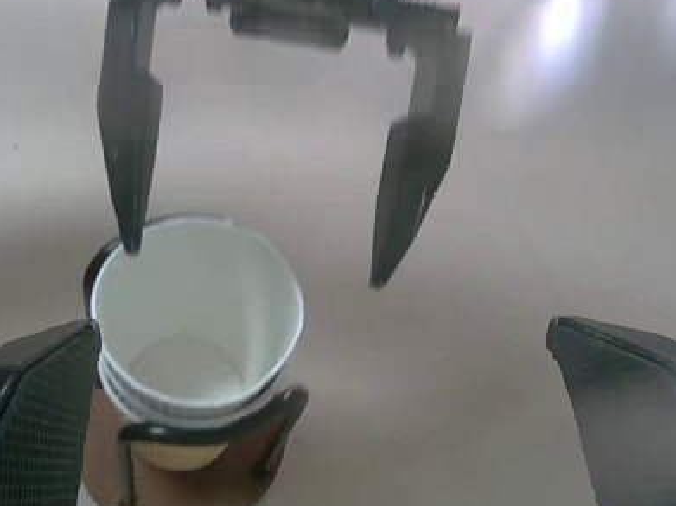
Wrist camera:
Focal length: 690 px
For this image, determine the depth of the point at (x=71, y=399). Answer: 8.6 cm.
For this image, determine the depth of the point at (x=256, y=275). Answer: 25.2 cm.
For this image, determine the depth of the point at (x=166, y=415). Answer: 21.8 cm.
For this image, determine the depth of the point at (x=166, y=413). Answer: 21.6 cm.
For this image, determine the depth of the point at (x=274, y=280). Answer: 24.6 cm.
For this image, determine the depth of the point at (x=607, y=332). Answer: 9.4 cm.
